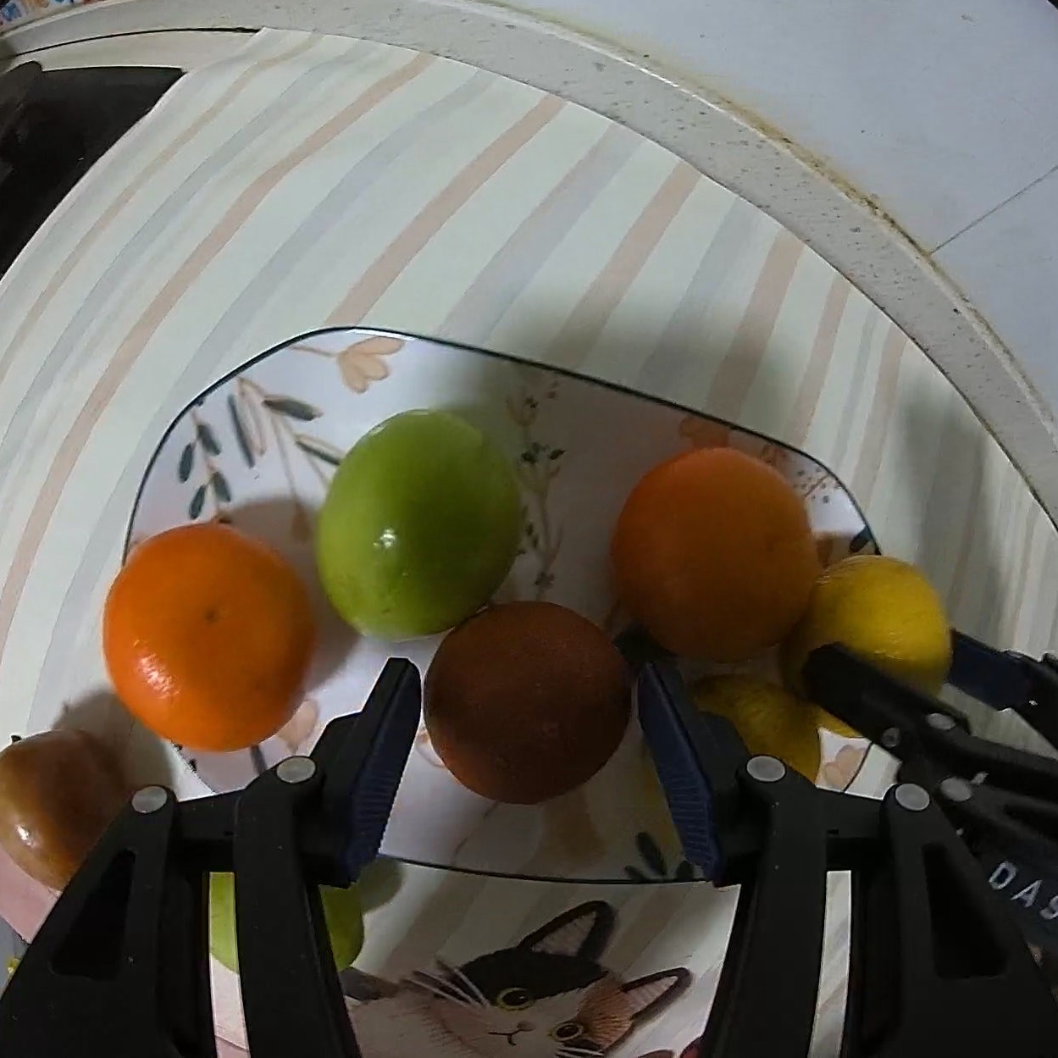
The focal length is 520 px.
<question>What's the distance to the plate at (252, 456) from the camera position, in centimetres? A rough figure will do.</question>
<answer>Roughly 15 centimetres.</answer>
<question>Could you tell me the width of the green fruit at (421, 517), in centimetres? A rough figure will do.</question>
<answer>Roughly 6 centimetres.</answer>
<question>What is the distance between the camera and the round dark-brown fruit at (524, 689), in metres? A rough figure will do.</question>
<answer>Roughly 0.11 metres.</answer>
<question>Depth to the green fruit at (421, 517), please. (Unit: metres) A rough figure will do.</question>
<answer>Roughly 0.12 metres.</answer>
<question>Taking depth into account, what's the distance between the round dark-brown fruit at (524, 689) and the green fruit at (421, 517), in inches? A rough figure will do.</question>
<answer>Roughly 2 inches.</answer>
